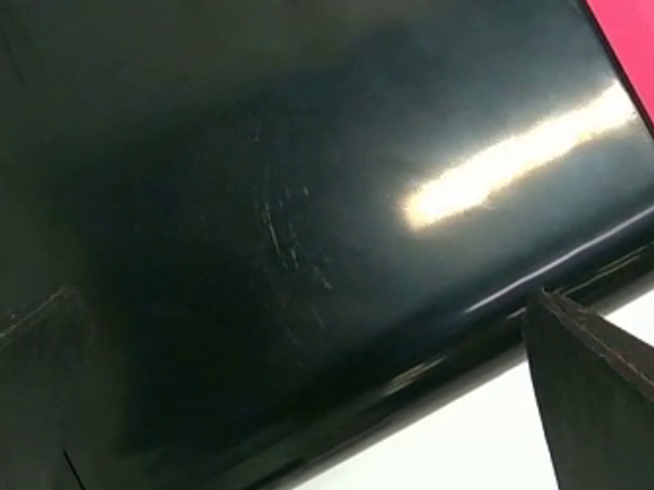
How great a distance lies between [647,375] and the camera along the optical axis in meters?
0.098

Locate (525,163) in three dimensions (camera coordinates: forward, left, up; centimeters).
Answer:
(20.7, -5.4, 2.2)

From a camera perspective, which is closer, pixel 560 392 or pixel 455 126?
pixel 560 392

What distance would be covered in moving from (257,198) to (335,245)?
0.080 feet

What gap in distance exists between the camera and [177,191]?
20.4 centimetres

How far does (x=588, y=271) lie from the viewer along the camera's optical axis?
21.1 centimetres

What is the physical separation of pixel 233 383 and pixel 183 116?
7.2cm

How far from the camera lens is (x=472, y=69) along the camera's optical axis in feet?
0.680

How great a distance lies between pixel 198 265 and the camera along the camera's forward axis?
204 millimetres

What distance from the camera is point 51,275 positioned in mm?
203

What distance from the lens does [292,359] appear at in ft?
0.672

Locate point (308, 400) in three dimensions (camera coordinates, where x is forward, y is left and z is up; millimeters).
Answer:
(206, 5, -41)

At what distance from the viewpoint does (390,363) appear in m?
0.207

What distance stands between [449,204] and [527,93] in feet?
0.124

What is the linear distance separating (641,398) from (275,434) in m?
0.129

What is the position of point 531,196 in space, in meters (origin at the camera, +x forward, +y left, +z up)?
(0.207, -0.056, 0.013)

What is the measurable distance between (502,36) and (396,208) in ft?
0.184

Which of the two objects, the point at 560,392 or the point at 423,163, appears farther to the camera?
the point at 423,163

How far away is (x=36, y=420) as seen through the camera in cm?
12.7

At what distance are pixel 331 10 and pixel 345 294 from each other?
7.7 centimetres
